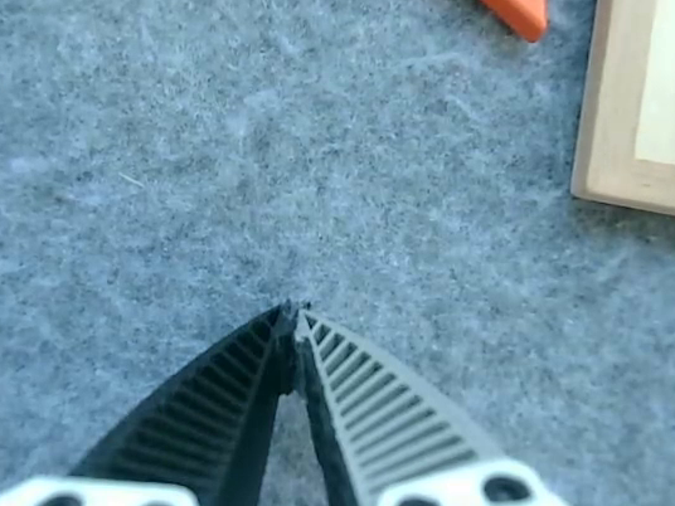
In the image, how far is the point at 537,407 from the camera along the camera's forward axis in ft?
0.424

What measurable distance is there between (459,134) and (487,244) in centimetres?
2.6

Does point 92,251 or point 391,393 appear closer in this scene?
point 391,393

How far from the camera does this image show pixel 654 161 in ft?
0.401

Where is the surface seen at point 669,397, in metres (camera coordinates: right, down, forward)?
(0.074, 0.032, 0.130)

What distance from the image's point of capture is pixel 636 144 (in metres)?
0.127

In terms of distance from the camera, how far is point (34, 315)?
0.428 feet

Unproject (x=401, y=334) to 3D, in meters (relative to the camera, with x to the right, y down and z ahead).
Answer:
(0.014, 0.018, 0.130)

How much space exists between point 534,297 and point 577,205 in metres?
0.023

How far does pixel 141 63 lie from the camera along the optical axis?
0.132 meters

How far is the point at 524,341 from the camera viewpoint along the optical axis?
130mm

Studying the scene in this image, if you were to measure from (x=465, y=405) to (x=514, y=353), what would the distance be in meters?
0.016

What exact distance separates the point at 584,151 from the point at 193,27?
0.094 m

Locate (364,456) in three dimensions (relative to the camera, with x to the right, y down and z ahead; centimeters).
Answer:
(0.4, 2.9, 8.2)

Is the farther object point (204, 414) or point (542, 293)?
point (542, 293)

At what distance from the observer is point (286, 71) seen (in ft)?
0.433

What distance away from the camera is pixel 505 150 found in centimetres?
13.2

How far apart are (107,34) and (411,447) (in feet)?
0.373

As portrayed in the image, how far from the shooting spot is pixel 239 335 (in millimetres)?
112

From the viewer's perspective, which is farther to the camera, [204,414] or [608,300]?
[608,300]

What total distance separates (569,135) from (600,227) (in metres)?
0.022
